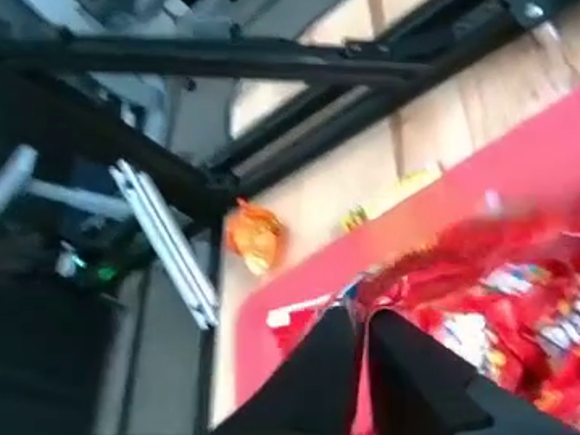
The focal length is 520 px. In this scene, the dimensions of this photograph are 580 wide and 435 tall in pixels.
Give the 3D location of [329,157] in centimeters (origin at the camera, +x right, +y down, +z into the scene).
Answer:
(3.3, -4.9, 43.2)

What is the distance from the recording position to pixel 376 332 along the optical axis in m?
0.092

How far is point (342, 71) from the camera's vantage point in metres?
0.369

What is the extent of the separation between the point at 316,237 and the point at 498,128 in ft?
0.494

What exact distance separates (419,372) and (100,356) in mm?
2293

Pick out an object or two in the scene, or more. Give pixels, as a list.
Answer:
- red candy packet (474,247)

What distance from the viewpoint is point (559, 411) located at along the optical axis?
0.193m

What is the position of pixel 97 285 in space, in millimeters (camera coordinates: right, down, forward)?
(-224, 80, 618)

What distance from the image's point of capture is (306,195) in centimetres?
42.9

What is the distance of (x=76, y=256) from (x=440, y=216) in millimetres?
488

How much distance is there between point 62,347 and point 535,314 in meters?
2.134

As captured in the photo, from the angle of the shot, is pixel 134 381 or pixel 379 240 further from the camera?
pixel 134 381

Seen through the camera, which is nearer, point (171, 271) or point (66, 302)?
point (171, 271)

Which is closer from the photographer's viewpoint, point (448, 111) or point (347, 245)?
point (347, 245)

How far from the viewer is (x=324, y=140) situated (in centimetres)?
42.7

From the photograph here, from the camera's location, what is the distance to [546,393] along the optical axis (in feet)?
0.662

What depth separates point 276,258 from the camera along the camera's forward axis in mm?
411

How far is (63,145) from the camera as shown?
0.421 meters
